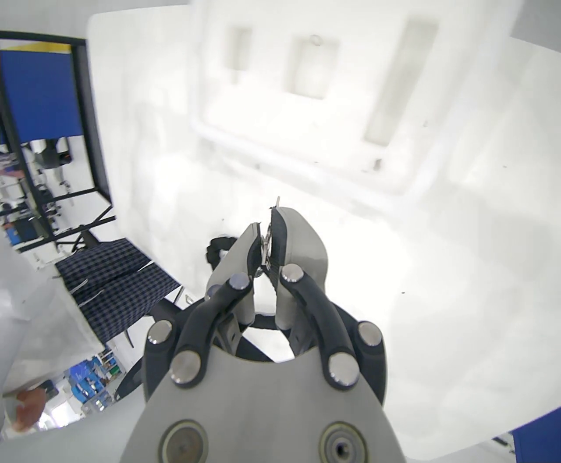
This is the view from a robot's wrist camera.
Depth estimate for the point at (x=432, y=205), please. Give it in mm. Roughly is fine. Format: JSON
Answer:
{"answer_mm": 216}
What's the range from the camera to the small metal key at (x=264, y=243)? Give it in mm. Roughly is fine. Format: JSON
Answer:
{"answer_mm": 114}
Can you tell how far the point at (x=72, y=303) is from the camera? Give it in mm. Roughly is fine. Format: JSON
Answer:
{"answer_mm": 704}
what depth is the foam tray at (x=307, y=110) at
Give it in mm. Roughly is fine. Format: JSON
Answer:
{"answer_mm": 223}
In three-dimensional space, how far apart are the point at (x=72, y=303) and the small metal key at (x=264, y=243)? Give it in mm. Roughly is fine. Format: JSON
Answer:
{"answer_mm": 948}
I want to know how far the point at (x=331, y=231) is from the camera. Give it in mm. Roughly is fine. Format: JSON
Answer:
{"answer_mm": 293}
